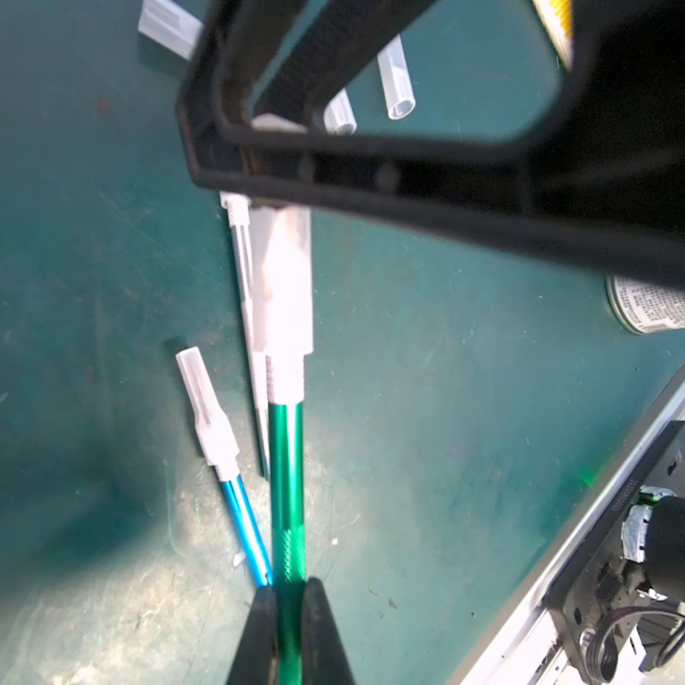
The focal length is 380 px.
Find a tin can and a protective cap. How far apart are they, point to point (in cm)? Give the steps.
Tin can: at (649, 307), depth ≈ 25.4 cm
Protective cap: at (211, 419), depth ≈ 14.1 cm
Difference across the image ≈ 27.3 cm
Depth difference = 25.4 − 14.1 = 11.3 cm
Total distance = √(difference across the image² + depth difference²) = √(27.3² + 11.3²) = 29.5 cm
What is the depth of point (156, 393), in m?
0.14
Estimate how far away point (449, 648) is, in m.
0.20
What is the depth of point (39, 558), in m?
0.12
